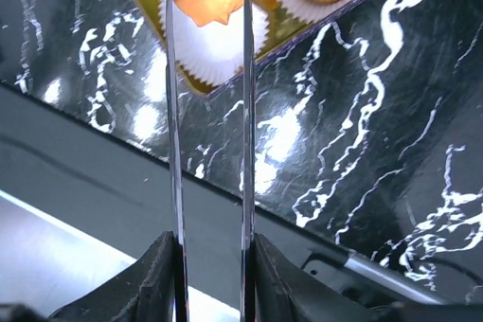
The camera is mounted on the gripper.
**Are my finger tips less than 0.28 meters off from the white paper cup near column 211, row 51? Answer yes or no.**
yes

